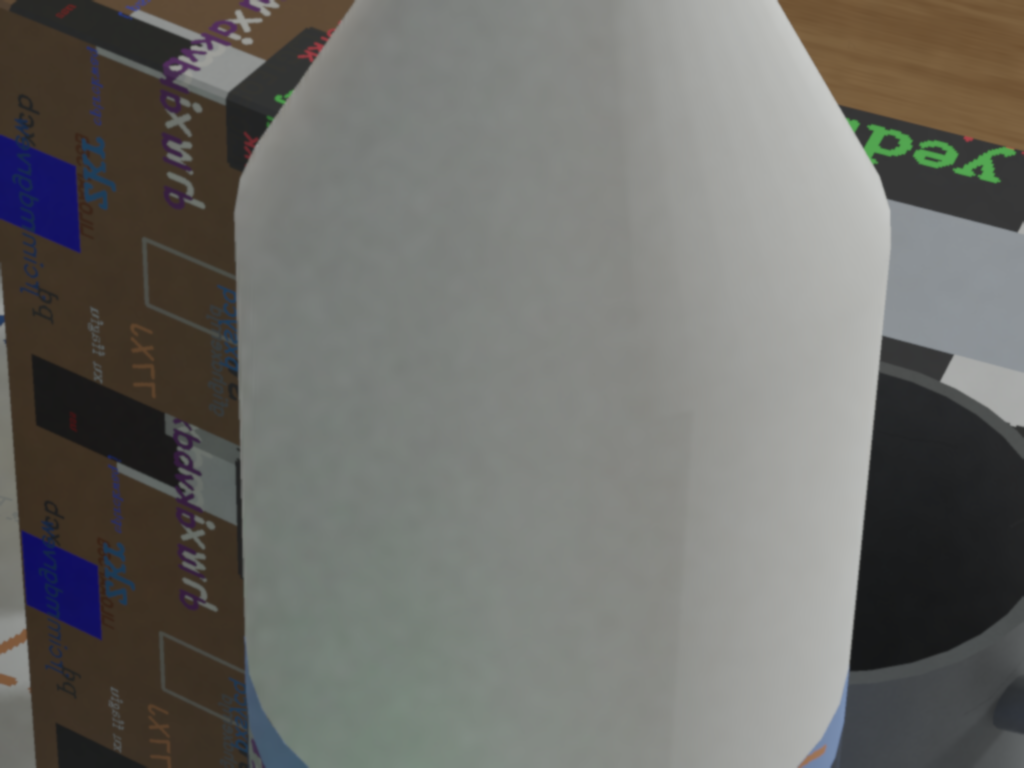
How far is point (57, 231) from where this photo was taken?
0.69 meters

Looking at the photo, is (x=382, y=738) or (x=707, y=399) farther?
(x=382, y=738)

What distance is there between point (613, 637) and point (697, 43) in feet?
0.27

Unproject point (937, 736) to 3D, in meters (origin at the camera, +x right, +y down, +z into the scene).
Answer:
(0.072, 0.059, 0.707)

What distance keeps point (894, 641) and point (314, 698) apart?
23.3 cm

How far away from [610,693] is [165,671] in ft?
0.61

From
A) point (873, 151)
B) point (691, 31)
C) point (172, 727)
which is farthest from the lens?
point (873, 151)

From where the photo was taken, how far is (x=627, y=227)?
526 mm

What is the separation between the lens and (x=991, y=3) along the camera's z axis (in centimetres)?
116.8

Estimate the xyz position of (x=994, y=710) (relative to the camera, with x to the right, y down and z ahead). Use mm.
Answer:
(82, 55, 714)

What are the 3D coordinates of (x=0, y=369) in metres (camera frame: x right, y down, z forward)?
(-0.110, -0.003, 0.901)

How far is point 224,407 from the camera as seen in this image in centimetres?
68.5

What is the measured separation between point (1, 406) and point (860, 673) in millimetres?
261

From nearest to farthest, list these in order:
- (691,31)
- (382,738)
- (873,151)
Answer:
1. (691,31)
2. (382,738)
3. (873,151)

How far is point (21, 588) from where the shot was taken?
33.38 inches

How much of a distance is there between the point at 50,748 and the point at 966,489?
17.3 centimetres

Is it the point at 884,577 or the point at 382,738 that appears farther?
the point at 884,577

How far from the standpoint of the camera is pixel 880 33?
3.900 ft

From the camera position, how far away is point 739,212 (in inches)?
20.96

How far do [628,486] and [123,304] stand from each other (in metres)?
0.17

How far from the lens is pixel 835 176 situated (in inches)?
21.57

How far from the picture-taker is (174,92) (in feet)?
2.13
